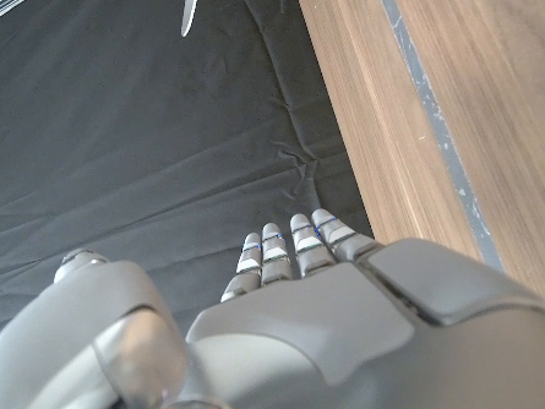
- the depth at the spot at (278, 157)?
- 55.4 cm.
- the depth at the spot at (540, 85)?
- 16.6 cm.
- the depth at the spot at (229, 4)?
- 63.5 cm.
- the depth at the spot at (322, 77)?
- 57.6 cm.
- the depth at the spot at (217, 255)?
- 52.7 cm.
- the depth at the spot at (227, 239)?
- 53.2 cm.
